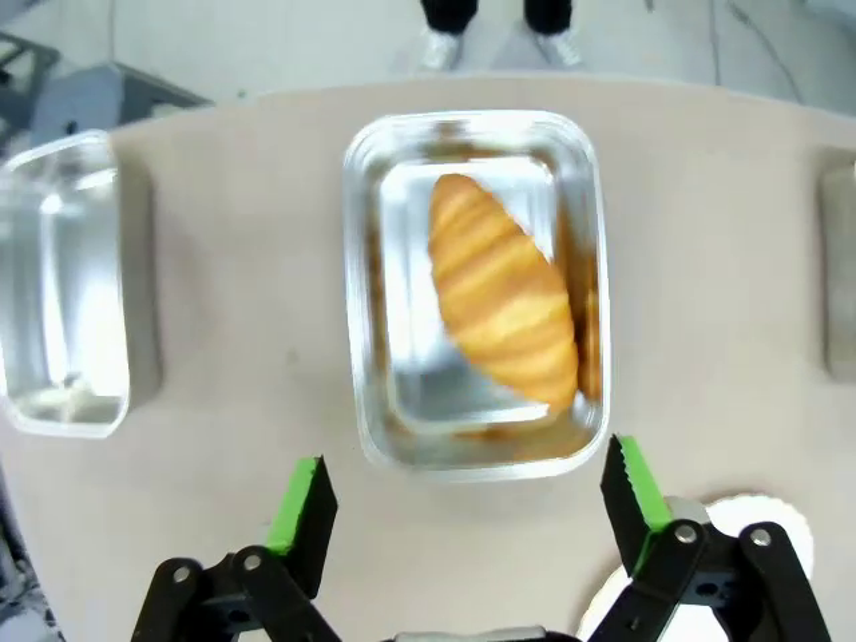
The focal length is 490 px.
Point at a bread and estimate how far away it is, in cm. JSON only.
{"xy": [500, 293], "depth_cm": 23.9}
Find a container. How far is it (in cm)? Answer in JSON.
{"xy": [432, 417], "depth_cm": 28.9}
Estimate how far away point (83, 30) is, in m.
1.14
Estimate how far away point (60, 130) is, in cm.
70.8
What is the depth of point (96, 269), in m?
0.29
